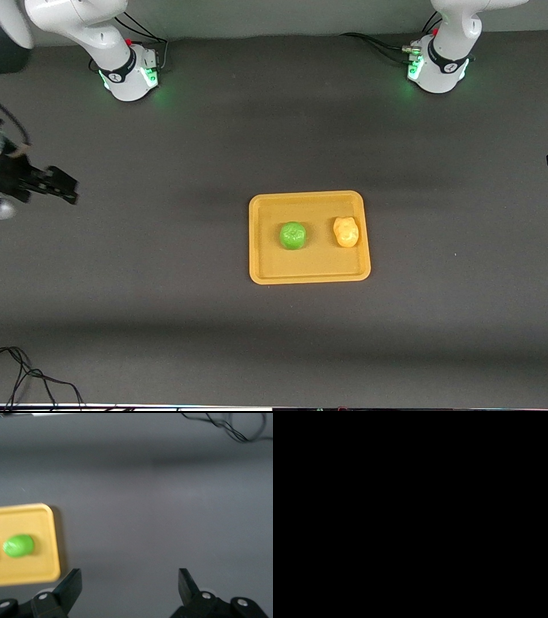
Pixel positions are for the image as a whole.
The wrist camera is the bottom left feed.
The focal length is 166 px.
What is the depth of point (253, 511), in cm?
56.4
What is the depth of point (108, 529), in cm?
57.8
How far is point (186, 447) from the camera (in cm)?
55.2
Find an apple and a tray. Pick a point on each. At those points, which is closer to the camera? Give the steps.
Apple: pixel (18, 545), depth: about 52.3 cm
Tray: pixel (49, 541), depth: about 58.5 cm
Compare the depths: 52.3 < 58.5
Closer: apple
